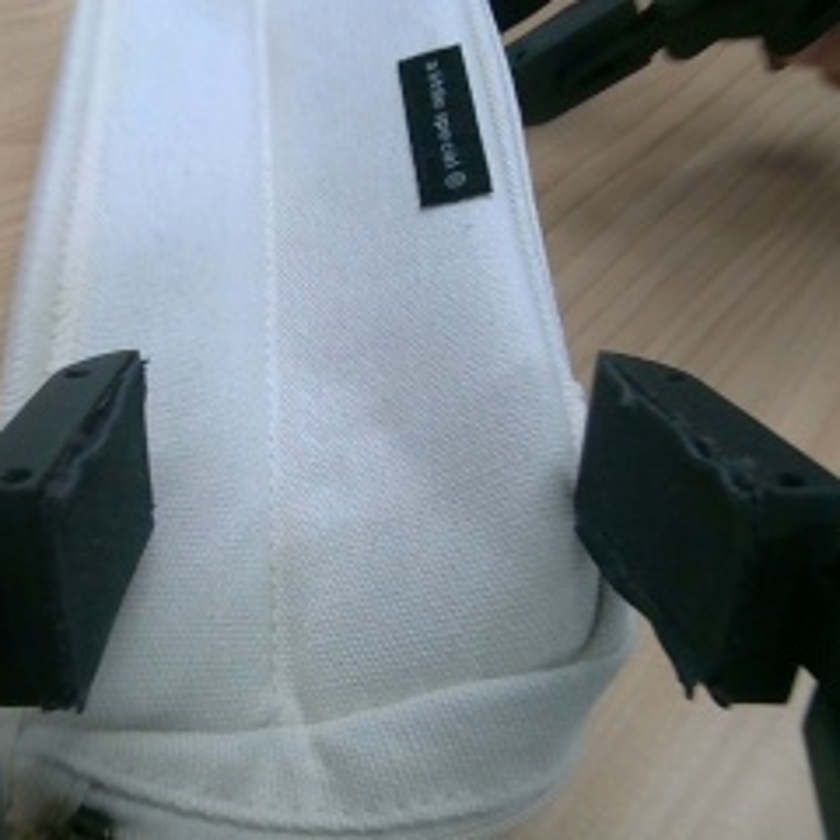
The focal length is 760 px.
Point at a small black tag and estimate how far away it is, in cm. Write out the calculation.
Location: (449, 159)
Endpoints: (410, 132), (472, 120)
Size in the image = √((472 − 410)² + (132 − 120)²) = 63 px
Physical size ≈ 1.3 cm
Distance from the camera = focal length × physical size ÷ size in the image = 760 × 1.3 ÷ 63 = 15.7 cm
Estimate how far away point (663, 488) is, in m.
0.09
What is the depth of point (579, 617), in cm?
10.7
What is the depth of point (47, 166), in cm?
18.3
